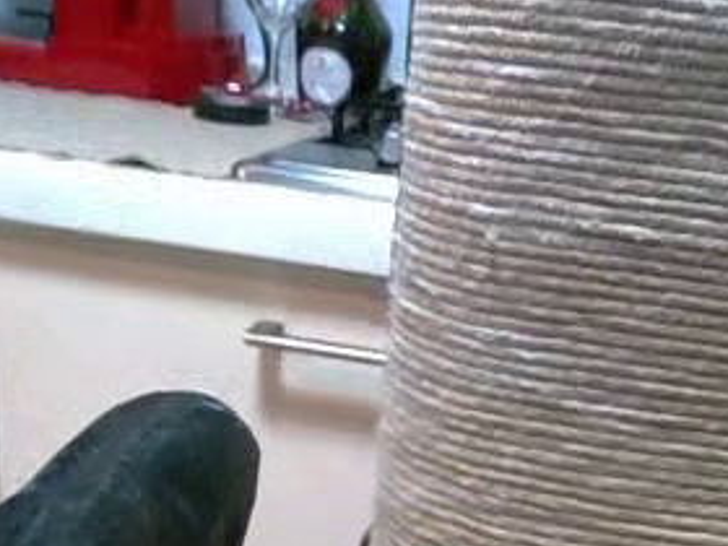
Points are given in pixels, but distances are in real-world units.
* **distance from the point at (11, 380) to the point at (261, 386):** 18 cm.
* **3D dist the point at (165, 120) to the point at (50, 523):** 84 cm.
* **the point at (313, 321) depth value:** 68 cm.
